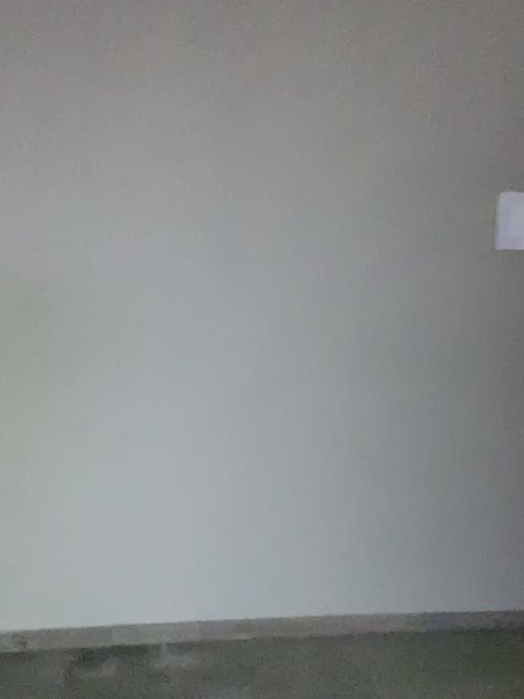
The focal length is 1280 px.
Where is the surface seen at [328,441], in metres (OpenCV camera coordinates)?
(0.25, 0.35, 4.89)

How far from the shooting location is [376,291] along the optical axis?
16.0 ft

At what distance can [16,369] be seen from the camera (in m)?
4.64

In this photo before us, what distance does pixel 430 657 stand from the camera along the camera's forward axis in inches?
184

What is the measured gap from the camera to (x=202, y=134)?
4.70 metres

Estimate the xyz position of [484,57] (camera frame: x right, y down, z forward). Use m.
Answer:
(0.82, -1.08, 4.86)

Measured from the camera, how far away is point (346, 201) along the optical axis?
482cm

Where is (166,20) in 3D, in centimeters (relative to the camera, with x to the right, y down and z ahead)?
(-34, -116, 463)

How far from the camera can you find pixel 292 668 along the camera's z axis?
453cm

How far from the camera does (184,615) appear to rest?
4.84 metres

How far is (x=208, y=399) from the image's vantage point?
15.7 feet

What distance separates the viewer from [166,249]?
4.71m
